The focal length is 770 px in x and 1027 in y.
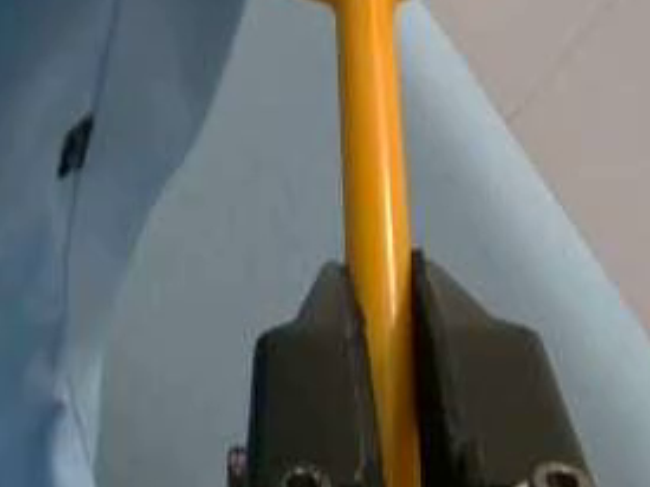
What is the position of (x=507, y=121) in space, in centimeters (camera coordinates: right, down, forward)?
(14.1, -7.0, 60.9)

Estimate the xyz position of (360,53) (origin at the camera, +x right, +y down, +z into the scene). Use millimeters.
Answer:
(6, -24, 135)

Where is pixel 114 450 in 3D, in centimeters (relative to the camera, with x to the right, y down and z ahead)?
(-14.6, 10.7, 52.3)

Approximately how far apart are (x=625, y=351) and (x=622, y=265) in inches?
3.50

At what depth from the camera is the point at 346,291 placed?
0.120m

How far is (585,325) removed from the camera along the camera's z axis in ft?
1.571

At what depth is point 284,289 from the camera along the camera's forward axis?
20.34 inches

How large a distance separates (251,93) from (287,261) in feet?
0.308

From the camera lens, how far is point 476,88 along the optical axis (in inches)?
22.15

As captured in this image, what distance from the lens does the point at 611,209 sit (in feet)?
1.884

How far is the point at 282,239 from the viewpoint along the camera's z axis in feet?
1.714

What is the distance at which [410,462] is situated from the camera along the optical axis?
0.114m

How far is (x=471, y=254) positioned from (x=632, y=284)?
15.4cm

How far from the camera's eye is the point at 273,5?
549mm

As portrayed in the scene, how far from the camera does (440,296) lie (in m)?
0.117
